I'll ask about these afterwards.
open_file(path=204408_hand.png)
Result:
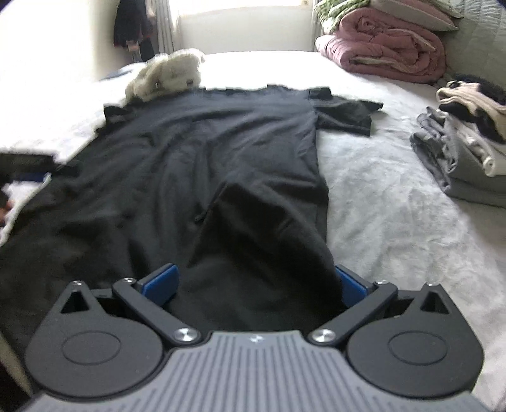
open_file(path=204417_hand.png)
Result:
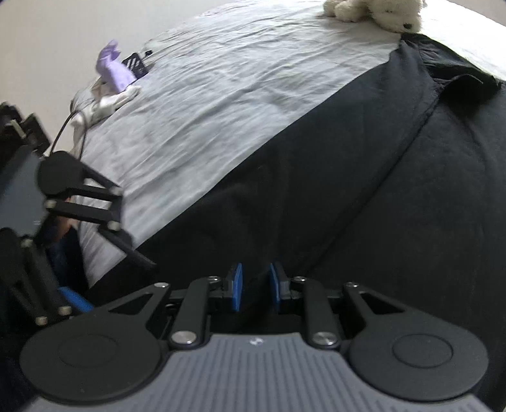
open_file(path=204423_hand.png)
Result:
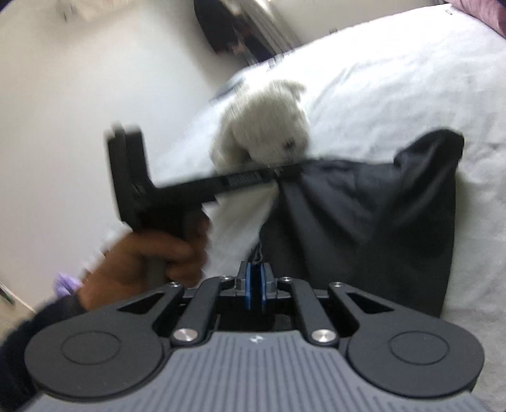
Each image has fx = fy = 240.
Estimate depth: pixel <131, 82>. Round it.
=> About 152 centimetres.
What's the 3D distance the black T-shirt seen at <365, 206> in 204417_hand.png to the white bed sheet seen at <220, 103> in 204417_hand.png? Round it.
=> About 23 centimetres.
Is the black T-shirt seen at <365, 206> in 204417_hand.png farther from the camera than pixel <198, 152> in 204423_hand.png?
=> Nope.
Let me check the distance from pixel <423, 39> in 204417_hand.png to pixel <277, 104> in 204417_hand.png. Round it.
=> About 33 centimetres.
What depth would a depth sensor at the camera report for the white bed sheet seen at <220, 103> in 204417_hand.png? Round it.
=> About 31 centimetres.
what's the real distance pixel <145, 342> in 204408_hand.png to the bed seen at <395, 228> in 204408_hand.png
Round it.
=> About 20 centimetres.
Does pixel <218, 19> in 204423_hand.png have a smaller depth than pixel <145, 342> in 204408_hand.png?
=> Nope.
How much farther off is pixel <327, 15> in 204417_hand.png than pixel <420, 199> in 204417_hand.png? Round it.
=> About 29 centimetres.
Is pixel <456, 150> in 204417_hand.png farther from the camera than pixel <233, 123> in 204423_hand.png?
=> Nope.
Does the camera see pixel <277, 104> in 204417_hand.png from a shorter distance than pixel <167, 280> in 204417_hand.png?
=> Nope.
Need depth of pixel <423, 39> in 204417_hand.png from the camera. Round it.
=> About 27 centimetres.
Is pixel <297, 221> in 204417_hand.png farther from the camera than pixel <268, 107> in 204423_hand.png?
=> Nope.
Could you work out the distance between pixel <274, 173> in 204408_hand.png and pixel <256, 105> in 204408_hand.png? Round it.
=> About 23 centimetres.
